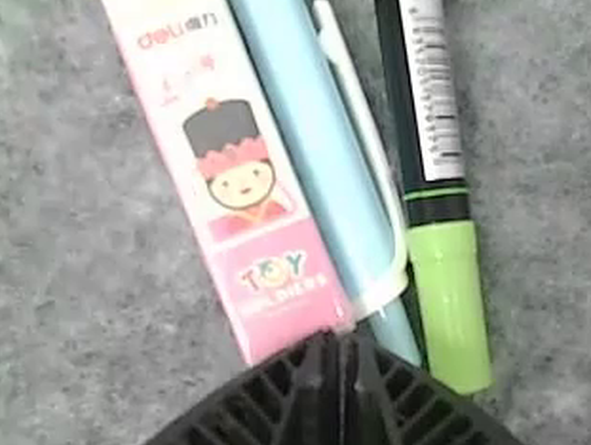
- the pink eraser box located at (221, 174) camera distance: 122 millimeters
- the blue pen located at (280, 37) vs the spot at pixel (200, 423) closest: the spot at pixel (200, 423)
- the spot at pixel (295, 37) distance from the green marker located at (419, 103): 21 millimeters
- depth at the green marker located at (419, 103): 126 millimeters
